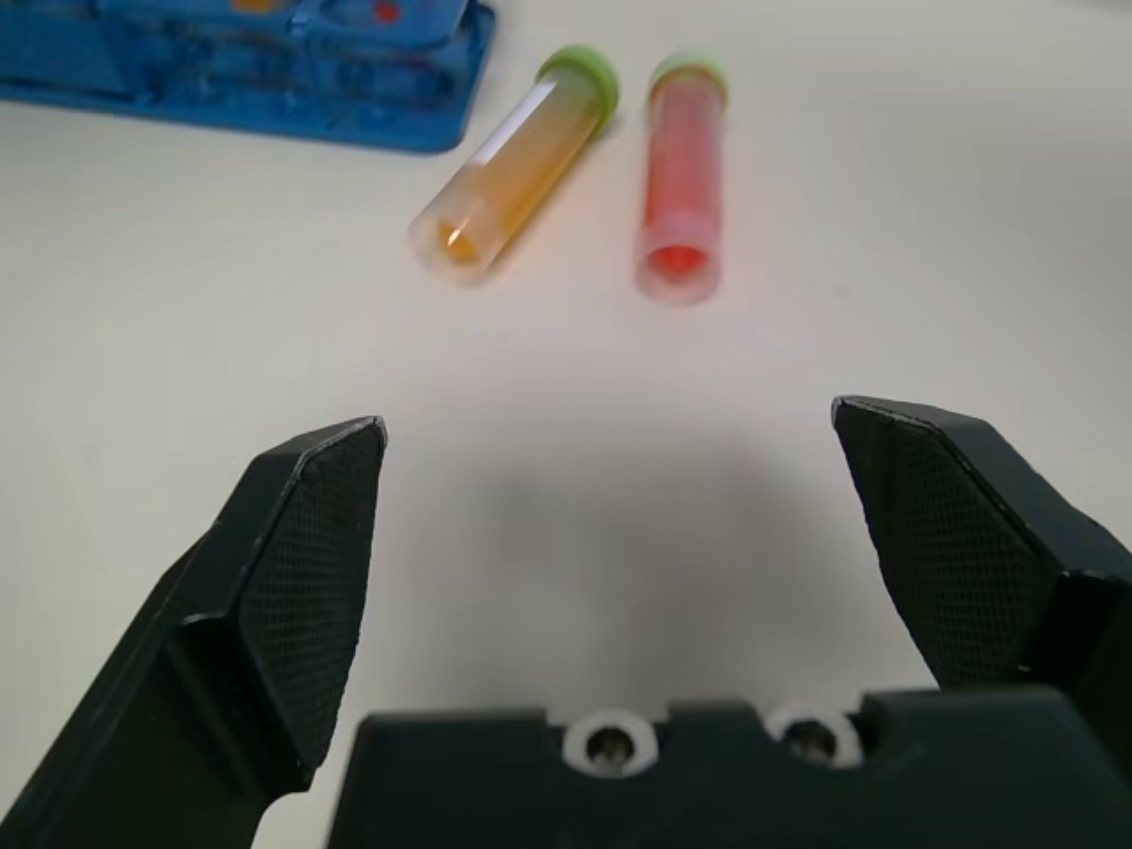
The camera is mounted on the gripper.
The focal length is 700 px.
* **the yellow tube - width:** 2.8 cm.
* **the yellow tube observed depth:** 23.3 cm.
